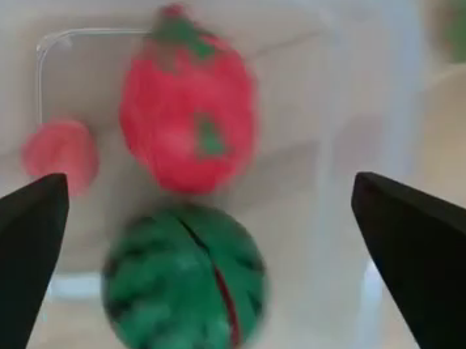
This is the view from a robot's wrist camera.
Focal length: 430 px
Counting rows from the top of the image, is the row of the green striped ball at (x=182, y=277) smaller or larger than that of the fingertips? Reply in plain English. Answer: The row number is larger for the green striped ball at (x=182, y=277).
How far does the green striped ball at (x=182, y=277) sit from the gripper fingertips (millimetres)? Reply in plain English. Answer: From the fingertips, the distance to the green striped ball at (x=182, y=277) comes to 49 mm.
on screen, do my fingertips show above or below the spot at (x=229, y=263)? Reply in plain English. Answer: In the photo, the fingertips are above the spot at (x=229, y=263).
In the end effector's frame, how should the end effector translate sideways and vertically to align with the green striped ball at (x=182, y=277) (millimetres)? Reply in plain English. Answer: The alignment correction needed for the green striped ball at (x=182, y=277) in the end effector's frame is 8 mm to the left and 44 mm down.
